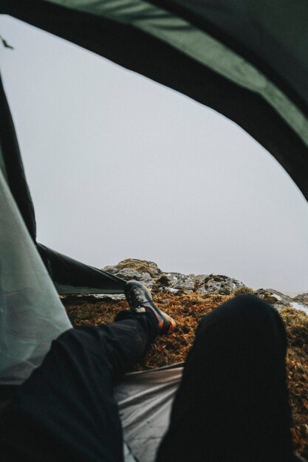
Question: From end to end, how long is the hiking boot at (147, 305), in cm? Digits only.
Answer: 27.0

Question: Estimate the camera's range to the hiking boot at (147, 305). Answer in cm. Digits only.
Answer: 100.1

